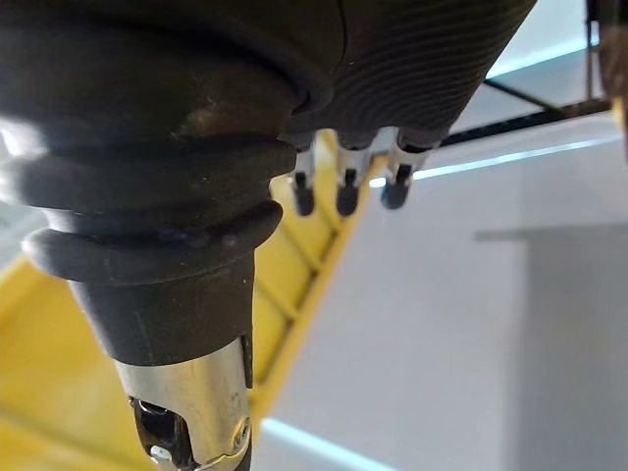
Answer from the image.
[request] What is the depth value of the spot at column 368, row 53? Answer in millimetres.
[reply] 70 millimetres
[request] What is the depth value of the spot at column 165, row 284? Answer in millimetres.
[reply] 65 millimetres
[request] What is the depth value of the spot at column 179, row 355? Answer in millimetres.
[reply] 76 millimetres
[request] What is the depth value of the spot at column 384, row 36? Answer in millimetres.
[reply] 66 millimetres
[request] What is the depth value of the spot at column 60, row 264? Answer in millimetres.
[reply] 55 millimetres
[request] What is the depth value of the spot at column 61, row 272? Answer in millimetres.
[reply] 56 millimetres
